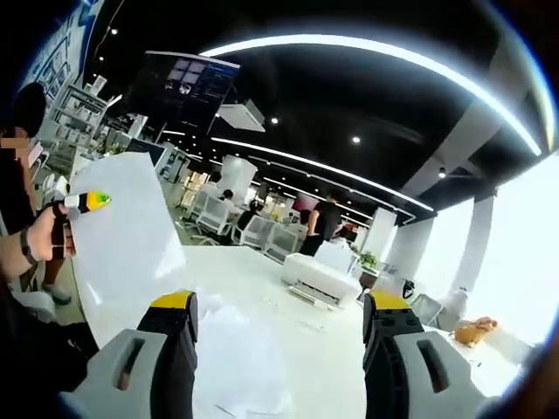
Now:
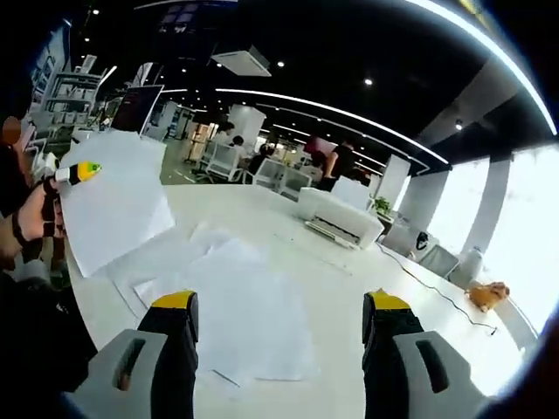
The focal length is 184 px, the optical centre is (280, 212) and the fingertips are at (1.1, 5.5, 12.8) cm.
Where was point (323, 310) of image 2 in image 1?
[301, 365]
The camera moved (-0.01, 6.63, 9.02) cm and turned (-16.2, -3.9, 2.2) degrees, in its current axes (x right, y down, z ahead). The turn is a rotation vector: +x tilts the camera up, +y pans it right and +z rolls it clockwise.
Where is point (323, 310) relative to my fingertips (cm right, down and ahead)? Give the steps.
In image 1: (301, 365)
Lens distortion: too large to triangulate
Estimated depth ≈ 32.4 cm
Right of the camera ≈ 8.7 cm
Down from the camera ≈ 19.7 cm
Offset = (right, down, depth) − fingertips = (8.7, 19.7, 32.4) − (1.1, 5.5, 12.8) = (7.6, 14.2, 19.6) cm
Is that point where the fingertips would close? no
